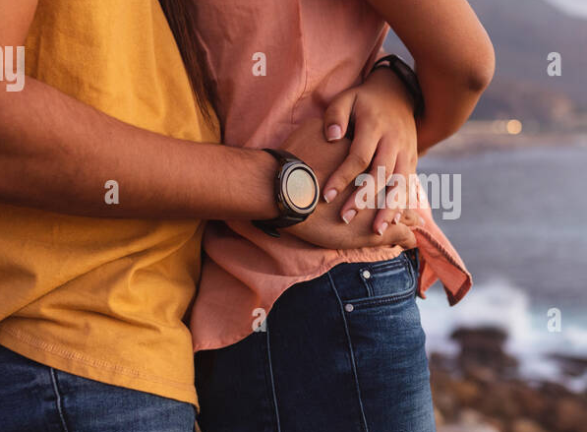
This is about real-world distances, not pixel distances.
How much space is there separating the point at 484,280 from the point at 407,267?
2375cm

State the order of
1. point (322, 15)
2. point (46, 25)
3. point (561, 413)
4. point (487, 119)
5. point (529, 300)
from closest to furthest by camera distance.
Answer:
point (46, 25) < point (322, 15) < point (561, 413) < point (529, 300) < point (487, 119)

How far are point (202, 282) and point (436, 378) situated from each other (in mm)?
11832

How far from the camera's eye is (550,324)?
17449mm

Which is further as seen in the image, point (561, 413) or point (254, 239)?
point (561, 413)

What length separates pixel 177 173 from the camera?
0.98 meters

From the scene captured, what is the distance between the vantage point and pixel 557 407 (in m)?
11.1

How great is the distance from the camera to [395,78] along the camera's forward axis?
1215 mm

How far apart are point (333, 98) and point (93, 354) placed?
1.51ft

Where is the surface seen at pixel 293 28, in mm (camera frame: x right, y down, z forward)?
(2, -246, 1118)

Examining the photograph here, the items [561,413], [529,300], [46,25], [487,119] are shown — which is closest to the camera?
[46,25]

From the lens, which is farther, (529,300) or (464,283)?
(529,300)

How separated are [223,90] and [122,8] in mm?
205

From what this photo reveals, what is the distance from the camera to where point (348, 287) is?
108 cm

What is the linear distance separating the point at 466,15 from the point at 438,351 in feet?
45.9

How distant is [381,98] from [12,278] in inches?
20.5

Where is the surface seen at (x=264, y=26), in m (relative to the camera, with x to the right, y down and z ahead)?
(-0.04, -0.25, 1.12)

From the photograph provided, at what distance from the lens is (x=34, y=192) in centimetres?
92

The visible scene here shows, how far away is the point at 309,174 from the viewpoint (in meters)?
1.07

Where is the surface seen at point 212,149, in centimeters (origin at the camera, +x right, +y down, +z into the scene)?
(-10, -8, 104)

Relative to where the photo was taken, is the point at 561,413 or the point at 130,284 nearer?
the point at 130,284

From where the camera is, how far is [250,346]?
109 cm

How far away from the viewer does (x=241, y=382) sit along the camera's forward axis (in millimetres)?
1094
